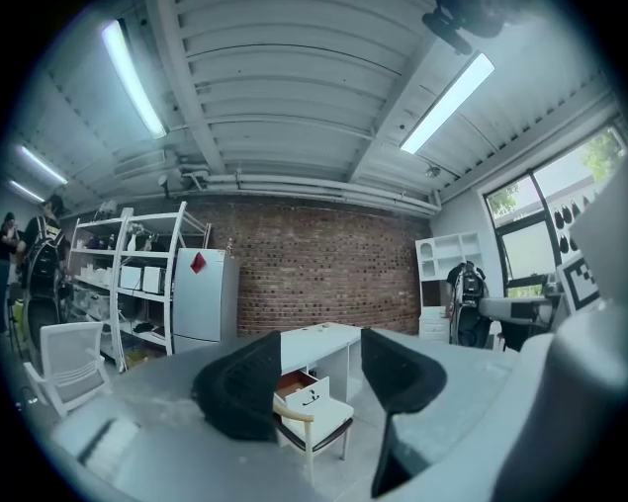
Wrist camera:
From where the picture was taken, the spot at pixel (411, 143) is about 1.05 m away.
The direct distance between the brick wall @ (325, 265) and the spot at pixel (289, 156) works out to 1.50 m.
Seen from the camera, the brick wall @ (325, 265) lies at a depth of 1.92 m.
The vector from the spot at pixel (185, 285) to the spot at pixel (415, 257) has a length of 3.04 m.
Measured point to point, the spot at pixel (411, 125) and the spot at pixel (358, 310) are 2.29 m apart.
